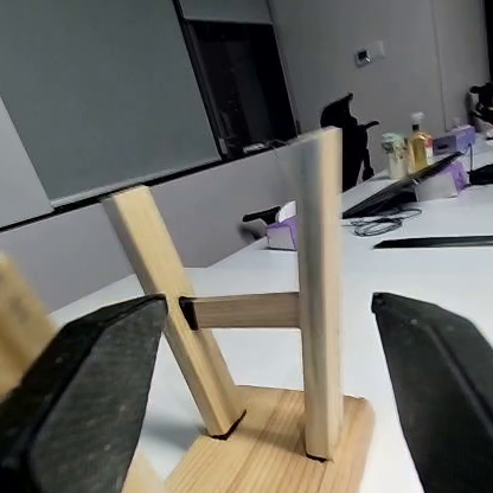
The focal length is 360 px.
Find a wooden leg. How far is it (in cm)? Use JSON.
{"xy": [326, 327], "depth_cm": 20.0}
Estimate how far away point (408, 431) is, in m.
0.08
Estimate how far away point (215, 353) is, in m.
0.26
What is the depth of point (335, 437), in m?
0.24
